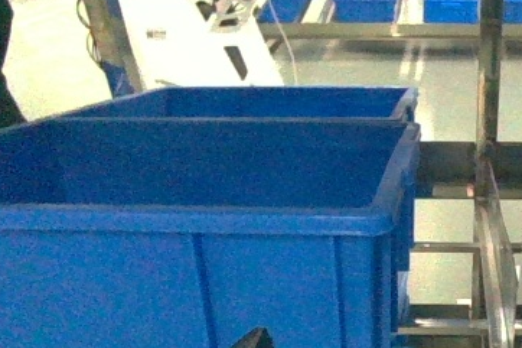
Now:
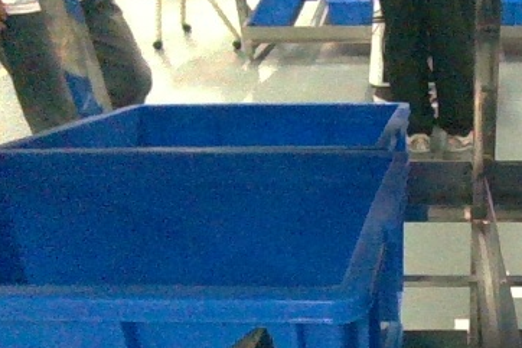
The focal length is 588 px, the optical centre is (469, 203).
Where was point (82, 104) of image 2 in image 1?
[116, 87]
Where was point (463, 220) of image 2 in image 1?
[467, 197]
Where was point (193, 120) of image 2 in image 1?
[219, 100]
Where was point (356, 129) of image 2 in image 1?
[369, 109]
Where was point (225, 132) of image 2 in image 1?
[248, 110]
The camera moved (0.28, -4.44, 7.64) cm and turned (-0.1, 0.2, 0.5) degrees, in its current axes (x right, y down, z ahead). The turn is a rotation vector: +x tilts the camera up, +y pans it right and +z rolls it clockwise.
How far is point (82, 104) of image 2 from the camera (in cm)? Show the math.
In image 1: (116, 87)
Lens distortion: small
Corrected for the turn = (116, 87) rotated by (0.1, -0.2, -0.5) degrees = (112, 89)
Parallax in x = 112 - 82 = 30 px
Pixels from centre = 112 - 469 = -357 px
Depth = (focal length * move right - pixels from centre * move ahead) / parallax = (588 * 0.28 - (-357) * 7.64) / 30 = (164.64 - (-2727.48)) / 30 = 2892.12 / 30 = 96.4 cm
